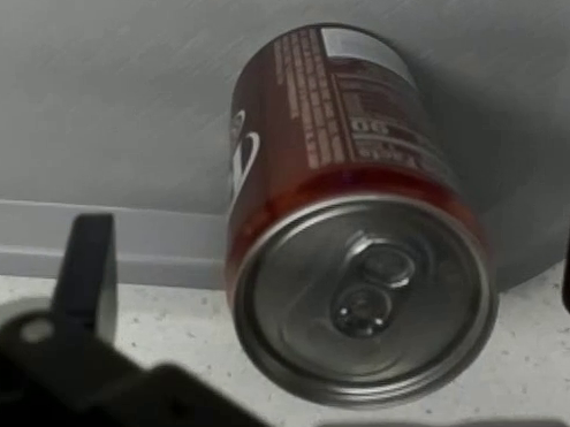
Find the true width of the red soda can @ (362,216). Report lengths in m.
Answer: 0.048 metres.
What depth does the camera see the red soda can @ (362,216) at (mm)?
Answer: 166 millimetres.
